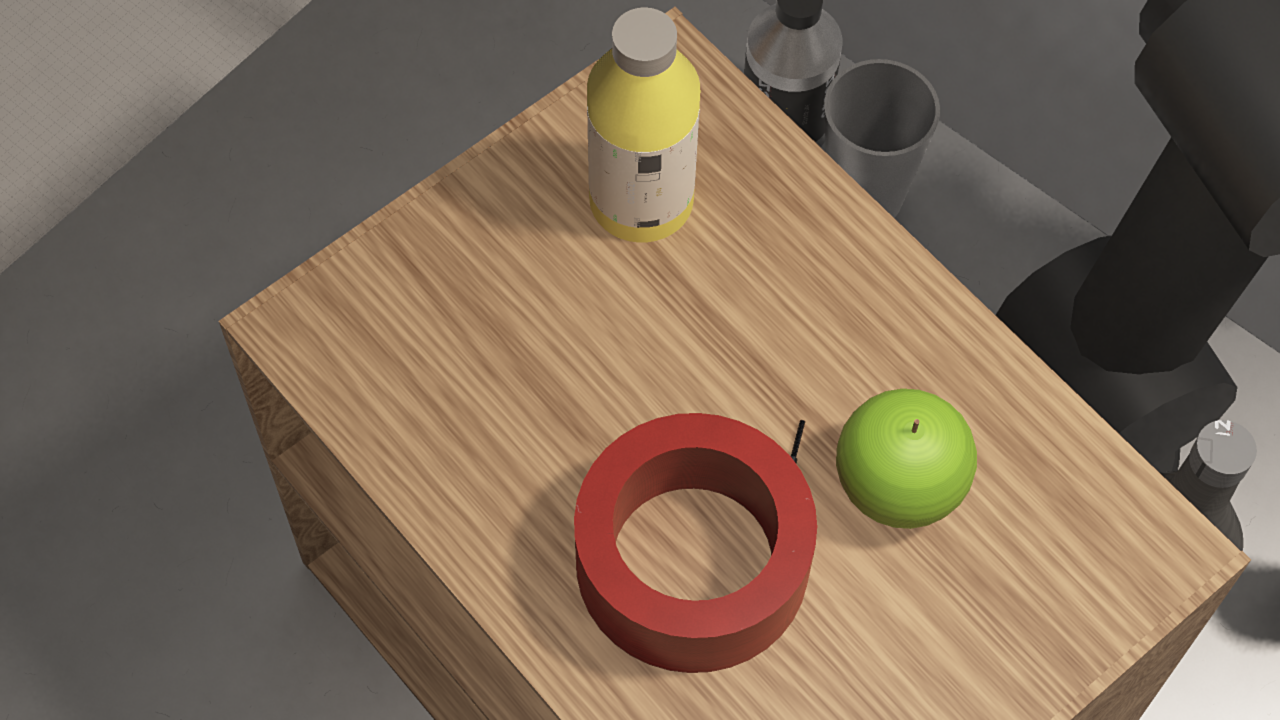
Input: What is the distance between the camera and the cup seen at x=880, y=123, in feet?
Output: 4.8 feet
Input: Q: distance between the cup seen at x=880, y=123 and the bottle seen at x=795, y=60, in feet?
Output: 0.3 feet
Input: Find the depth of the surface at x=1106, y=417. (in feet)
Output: 4.0 feet
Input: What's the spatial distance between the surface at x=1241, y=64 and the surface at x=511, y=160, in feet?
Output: 1.2 feet
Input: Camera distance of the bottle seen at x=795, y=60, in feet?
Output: 4.7 feet
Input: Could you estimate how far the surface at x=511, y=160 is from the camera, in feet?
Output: 3.7 feet
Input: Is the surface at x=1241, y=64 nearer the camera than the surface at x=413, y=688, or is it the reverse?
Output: the surface at x=1241, y=64
